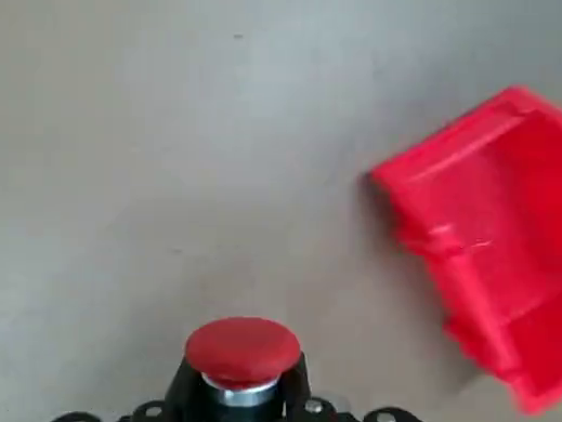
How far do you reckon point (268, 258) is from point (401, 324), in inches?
4.5 in

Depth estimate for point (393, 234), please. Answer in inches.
12.1 in

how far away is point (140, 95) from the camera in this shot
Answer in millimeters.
277 mm

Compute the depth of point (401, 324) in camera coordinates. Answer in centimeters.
31.7 cm

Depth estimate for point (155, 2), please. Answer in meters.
0.270 m

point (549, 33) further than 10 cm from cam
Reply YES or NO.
YES

